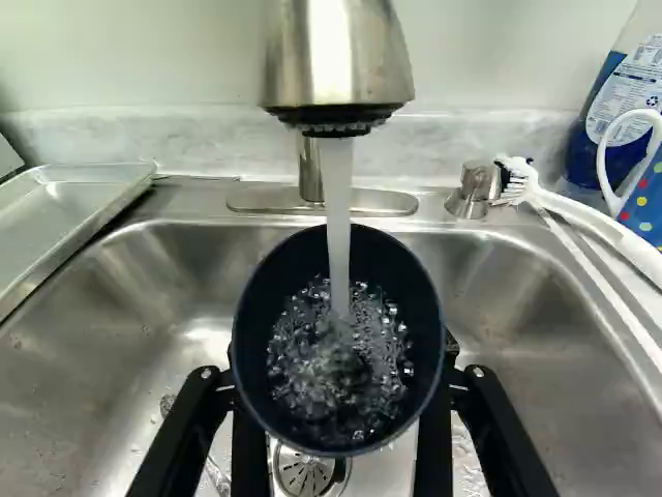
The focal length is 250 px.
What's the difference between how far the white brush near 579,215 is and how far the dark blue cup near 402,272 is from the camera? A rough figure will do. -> 17 cm.
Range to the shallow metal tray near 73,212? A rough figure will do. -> 33 cm.
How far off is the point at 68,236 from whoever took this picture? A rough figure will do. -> 25 cm.
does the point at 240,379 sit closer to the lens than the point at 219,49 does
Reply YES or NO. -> YES.
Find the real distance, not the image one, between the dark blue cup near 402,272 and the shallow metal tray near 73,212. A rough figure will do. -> 45 cm.
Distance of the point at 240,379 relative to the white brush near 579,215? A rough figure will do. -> 40 cm.
